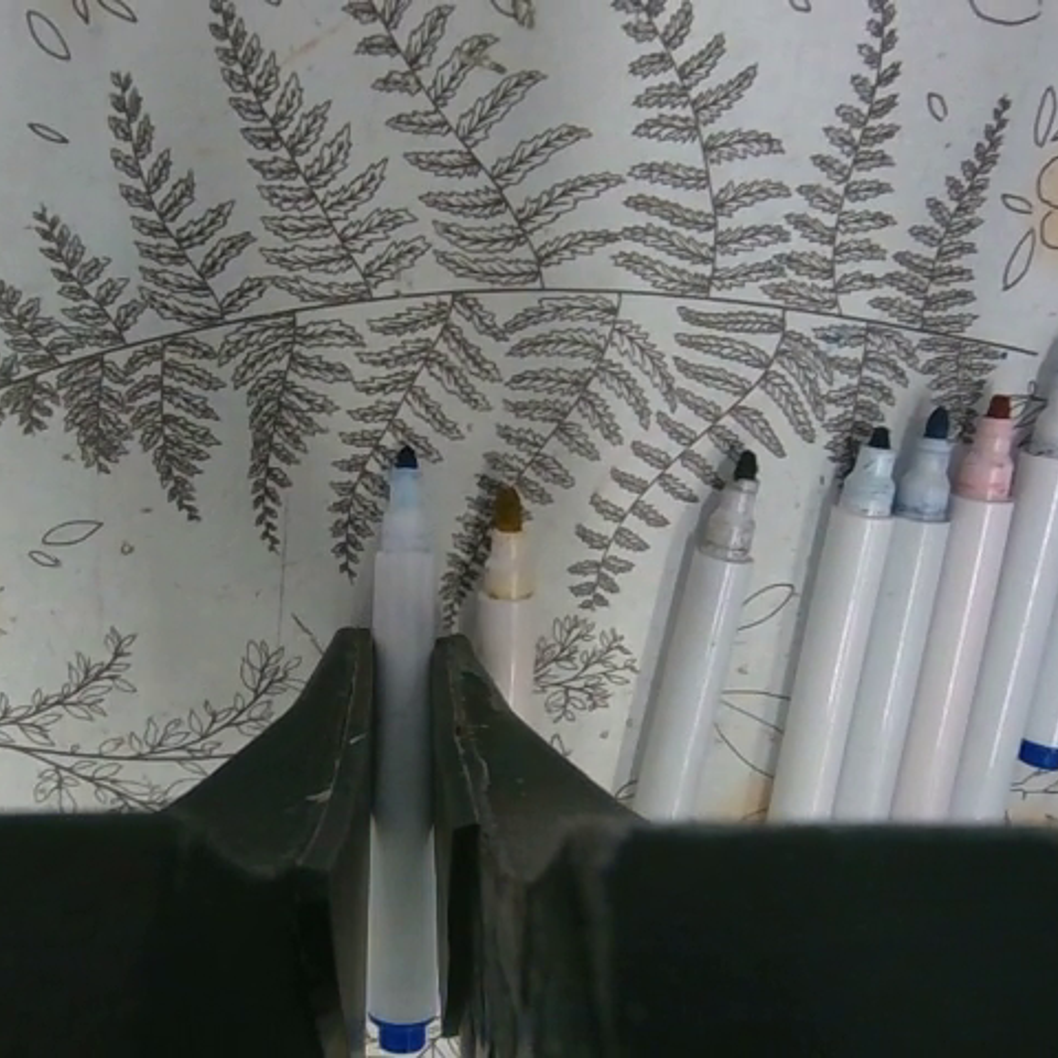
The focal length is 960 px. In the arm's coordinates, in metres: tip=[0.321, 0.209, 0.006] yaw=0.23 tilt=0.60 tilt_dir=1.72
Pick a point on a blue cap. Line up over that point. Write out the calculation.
Blue cap: pixel (1037, 754)
Where the gripper would land: (406, 646)
Error right in the image ≈ 0.105 m
Error up in the image ≈ -0.020 m
Image right, in the arm's axes = (cos(yaw), sin(yaw)) = (cos(0.23), sin(0.23)) = (0.974, 0.228)
Image up, in the arm's axes = (-sin(yaw), cos(yaw)) = (-0.228, 0.974)
Move = error right · image right + error up · image up = 0.105 · (0.974, 0.228) + (-0.020) · (-0.228, 0.974) = (0.107, 0.004) m
Target = tip + move = (0.321, 0.209) + (0.107, 0.004) = (0.428, 0.213) m
Distance to move = √(0.107² + 0.004²) = 0.107 m
Already lined up (within 0.02 m)? 0.107 ≥ 0.02, so no
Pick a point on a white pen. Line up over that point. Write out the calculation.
White pen: pixel (697, 649)
Where the gripper would land: (406, 646)
Error right in the image ≈ 0.047 m
Error up in the image ≈ -0.001 m
Image right, in the arm's axes = (cos(yaw), sin(yaw)) = (cos(0.23), sin(0.23)) = (0.974, 0.228)
Image up, in the arm's axes = (-sin(yaw), cos(yaw)) = (-0.228, 0.974)
Move = error right · image right + error up · image up = 0.047 · (0.974, 0.228) + (-0.001) · (-0.228, 0.974) = (0.046, 0.010) m
Target = tip + move = (0.321, 0.209) + (0.046, 0.010) = (0.367, 0.219) m
Distance to move = √(0.046² + 0.010²) = 0.047 m
Already lined up (within 0.02 m)? 0.047 ≥ 0.02, so no
